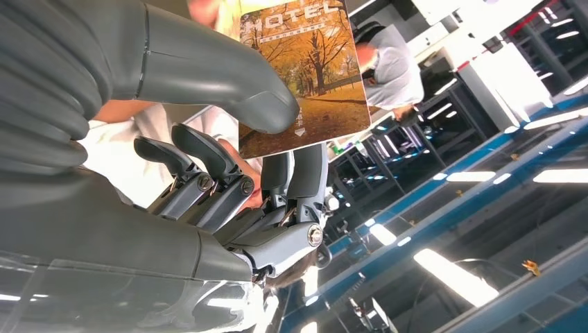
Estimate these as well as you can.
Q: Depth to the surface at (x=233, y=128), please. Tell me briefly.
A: Around 2.3 ft.
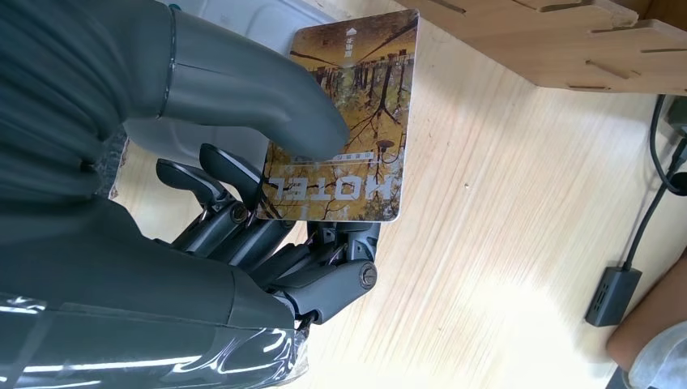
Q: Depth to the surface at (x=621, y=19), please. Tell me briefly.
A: Around 0.4 ft.
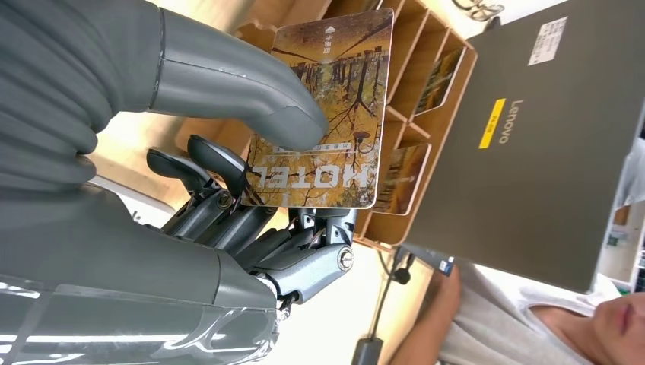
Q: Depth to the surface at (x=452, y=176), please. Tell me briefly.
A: Around 1.3 ft.
